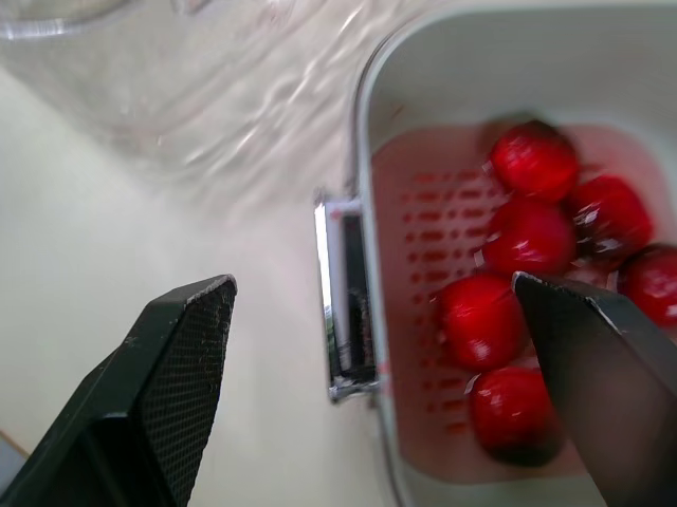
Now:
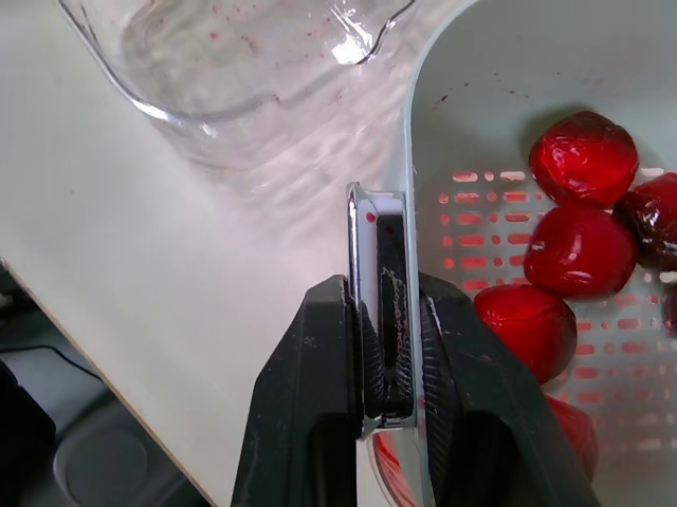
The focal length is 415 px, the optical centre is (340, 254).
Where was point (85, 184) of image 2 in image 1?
out of view
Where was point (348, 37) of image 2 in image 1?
out of view
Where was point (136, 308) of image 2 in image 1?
[36, 339]
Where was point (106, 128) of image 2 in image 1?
out of view
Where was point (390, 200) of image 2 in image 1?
moved
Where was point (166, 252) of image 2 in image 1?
[69, 258]
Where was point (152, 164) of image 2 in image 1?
[38, 144]
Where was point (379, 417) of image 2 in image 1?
on the gripper
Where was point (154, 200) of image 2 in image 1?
[46, 190]
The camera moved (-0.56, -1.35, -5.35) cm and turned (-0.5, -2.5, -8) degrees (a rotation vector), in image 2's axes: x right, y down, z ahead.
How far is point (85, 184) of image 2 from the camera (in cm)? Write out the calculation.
Same point in image 1: out of view, so can't triangulate
Estimated depth ≈ 22.1 cm
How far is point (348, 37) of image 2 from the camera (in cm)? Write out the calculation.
Same point in image 1: out of view, so can't triangulate
Estimated depth ≈ 24.0 cm
